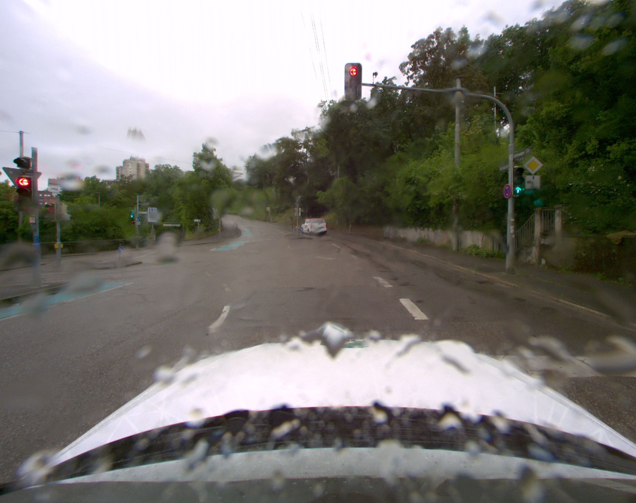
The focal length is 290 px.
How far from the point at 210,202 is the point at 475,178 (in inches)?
1204

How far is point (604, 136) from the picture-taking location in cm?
719

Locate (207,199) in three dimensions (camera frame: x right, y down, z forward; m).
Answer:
(-12.83, -6.09, 35.21)

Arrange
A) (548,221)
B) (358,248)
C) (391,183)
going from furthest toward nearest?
(391,183), (358,248), (548,221)

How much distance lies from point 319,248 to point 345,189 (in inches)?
672

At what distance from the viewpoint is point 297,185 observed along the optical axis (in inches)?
2070

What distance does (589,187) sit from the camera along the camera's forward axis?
24.7 ft

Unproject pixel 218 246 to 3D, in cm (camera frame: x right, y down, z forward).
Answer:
(-790, -47, 2421)

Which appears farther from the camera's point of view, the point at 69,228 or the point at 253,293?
the point at 69,228

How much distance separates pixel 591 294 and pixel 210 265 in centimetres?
1276

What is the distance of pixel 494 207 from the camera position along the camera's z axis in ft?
40.1

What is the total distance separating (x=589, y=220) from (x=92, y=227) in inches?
1244

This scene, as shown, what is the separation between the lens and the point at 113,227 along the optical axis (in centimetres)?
2653

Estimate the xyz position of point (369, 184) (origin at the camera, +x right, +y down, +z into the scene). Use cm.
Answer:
(482, -608, 2630)

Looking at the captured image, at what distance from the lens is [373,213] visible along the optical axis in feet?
101

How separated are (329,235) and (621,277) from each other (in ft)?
89.3

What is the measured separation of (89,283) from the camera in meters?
10.3

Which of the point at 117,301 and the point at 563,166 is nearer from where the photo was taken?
the point at 117,301

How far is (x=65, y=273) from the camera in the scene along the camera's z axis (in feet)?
43.8

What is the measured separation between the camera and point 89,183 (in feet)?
235

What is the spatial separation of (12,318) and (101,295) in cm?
191

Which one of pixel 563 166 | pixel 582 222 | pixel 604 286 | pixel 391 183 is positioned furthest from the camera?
pixel 391 183

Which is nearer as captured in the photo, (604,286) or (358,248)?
(604,286)
